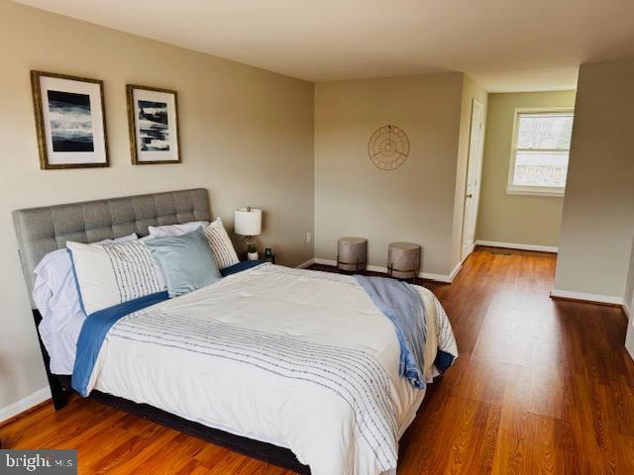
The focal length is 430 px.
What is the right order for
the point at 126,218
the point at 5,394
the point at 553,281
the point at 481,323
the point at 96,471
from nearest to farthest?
the point at 96,471, the point at 5,394, the point at 126,218, the point at 481,323, the point at 553,281

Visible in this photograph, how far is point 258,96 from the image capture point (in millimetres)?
4395

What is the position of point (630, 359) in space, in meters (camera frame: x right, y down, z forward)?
(2.36, 0.92, 3.25)

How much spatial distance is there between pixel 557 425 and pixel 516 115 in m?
5.09

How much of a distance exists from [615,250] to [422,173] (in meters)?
2.07

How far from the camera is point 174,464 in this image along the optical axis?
2.18 m

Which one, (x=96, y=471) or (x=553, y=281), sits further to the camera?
(x=553, y=281)

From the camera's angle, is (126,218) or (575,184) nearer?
(126,218)

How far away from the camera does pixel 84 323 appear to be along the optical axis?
7.84 feet

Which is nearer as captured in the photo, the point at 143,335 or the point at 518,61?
the point at 143,335

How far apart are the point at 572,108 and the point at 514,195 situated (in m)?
1.41

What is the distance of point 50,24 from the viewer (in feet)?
8.43

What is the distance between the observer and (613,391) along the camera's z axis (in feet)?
9.29

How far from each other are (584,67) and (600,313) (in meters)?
2.36

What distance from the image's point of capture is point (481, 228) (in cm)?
695

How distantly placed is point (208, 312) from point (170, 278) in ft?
1.44

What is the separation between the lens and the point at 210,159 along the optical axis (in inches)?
152

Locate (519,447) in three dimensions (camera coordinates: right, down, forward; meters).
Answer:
(1.08, 1.12, 2.29)

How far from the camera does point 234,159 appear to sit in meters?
4.16

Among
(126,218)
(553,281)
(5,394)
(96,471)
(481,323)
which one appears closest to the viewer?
(96,471)

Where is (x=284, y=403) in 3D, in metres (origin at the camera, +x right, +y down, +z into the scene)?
(-0.13, 0.70, 1.81)

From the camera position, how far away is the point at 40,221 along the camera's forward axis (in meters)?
2.50

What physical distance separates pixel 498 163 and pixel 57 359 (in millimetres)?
6242
